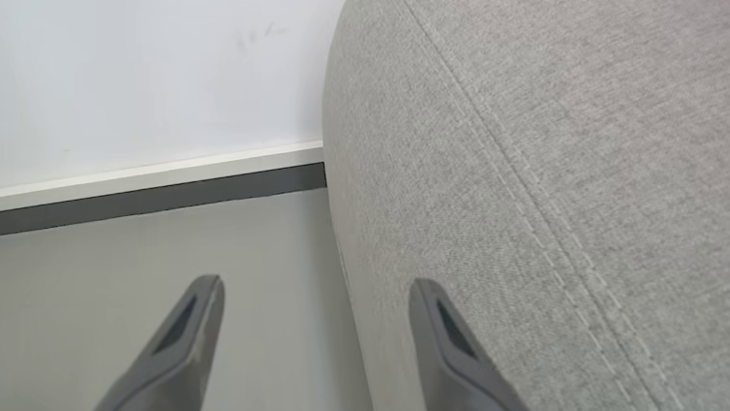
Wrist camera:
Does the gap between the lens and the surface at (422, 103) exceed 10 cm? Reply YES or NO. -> YES
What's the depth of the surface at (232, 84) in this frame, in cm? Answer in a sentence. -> From the lens, the surface at (232, 84) is about 52.3 cm away.
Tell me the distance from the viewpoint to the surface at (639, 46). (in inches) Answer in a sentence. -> In camera coordinates, the surface at (639, 46) has a depth of 6.8 in.
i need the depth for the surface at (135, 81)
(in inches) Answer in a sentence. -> In camera coordinates, the surface at (135, 81) has a depth of 19.6 in.
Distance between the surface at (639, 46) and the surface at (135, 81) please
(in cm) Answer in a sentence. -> In the real scene, the surface at (639, 46) and the surface at (135, 81) are separated by 47.3 cm, point to point.
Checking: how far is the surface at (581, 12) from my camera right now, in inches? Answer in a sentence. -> In this image, the depth of the surface at (581, 12) is roughly 7.7 in.
